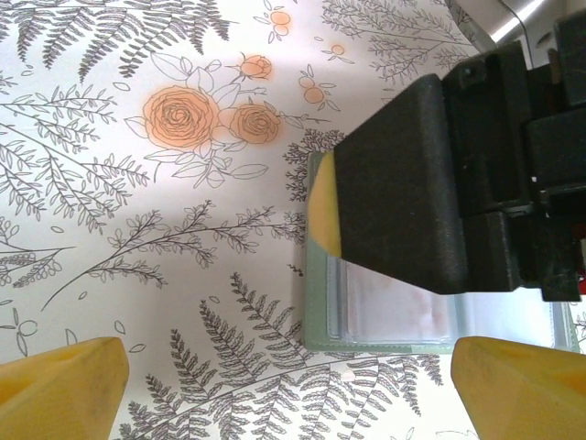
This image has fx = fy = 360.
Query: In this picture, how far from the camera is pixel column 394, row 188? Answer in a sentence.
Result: From where the picture was taken, pixel column 394, row 188 is about 101 mm away.
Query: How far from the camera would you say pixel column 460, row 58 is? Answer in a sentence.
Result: The distance between the lens and pixel column 460, row 58 is 258 mm.
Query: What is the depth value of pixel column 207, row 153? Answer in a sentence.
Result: Pixel column 207, row 153 appears at a camera distance of 193 mm.
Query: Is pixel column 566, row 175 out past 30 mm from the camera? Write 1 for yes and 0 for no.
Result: 1
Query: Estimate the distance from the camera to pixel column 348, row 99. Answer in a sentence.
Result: Relative to the camera, pixel column 348, row 99 sits at a depth of 225 mm.
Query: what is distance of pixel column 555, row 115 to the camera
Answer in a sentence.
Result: The depth at pixel column 555, row 115 is 79 mm.
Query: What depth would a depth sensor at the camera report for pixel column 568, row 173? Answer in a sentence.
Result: The range from the camera to pixel column 568, row 173 is 77 mm.
